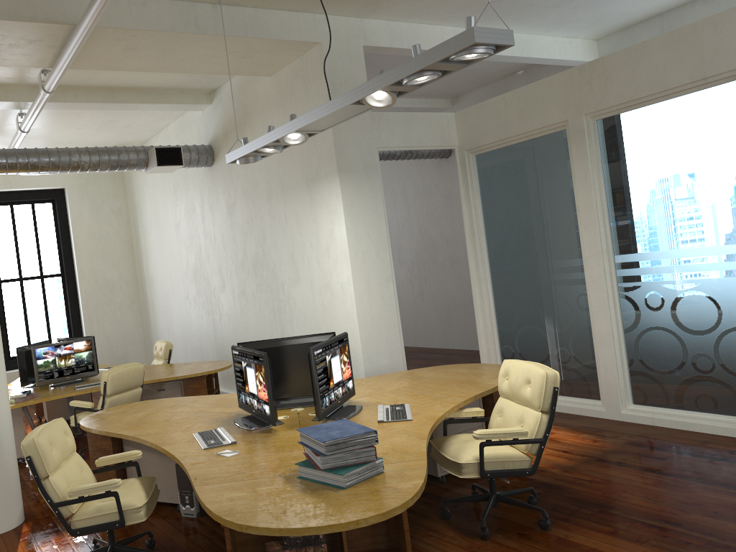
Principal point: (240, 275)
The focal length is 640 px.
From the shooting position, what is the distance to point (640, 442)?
5418mm

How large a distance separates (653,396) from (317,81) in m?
4.45

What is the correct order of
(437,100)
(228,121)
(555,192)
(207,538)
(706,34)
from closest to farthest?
(207,538) < (706,34) < (555,192) < (228,121) < (437,100)

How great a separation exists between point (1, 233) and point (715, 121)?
17756 millimetres

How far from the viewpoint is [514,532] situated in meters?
4.04

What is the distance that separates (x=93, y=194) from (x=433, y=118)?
23.8 feet

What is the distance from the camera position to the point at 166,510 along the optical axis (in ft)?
17.2

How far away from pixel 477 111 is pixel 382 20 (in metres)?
1.47

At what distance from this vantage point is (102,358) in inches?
486

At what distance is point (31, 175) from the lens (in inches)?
470

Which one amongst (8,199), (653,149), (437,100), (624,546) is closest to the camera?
(624,546)

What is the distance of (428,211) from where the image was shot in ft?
39.2

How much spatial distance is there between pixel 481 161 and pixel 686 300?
256 cm

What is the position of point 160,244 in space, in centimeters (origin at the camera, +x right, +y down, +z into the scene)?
(-143, -57, 1137)

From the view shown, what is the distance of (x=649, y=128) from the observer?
18.5 ft

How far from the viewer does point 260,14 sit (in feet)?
20.7

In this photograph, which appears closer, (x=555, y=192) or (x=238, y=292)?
(x=555, y=192)

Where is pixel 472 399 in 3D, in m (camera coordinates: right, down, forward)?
(1.70, 0.91, 4.68)

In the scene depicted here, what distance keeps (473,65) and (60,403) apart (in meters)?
7.77

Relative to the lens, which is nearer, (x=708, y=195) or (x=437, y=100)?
(x=708, y=195)

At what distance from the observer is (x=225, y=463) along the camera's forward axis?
378 centimetres

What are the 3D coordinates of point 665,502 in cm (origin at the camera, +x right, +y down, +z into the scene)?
(281, 149, 420)

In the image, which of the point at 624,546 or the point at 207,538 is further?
the point at 207,538
